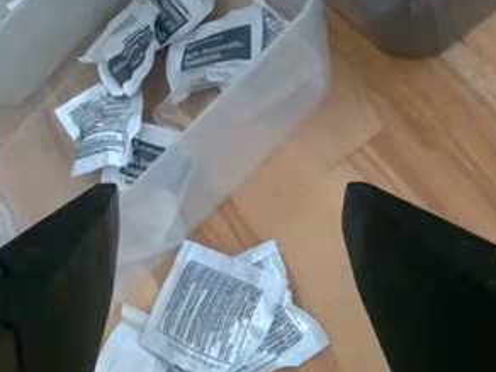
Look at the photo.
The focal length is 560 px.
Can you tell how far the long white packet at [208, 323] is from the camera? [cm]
23.4 cm

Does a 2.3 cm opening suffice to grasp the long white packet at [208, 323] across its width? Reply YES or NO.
NO

